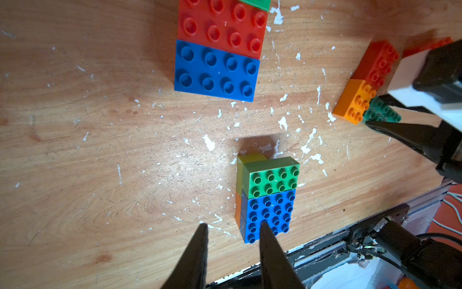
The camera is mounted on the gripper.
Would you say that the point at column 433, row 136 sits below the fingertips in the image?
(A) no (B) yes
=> A
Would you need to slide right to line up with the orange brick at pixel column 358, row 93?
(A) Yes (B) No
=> A
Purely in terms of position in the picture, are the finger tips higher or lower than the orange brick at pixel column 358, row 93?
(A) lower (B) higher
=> A
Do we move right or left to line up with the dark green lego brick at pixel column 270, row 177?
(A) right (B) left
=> A
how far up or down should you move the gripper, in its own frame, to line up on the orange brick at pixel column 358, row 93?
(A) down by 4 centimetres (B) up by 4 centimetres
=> B
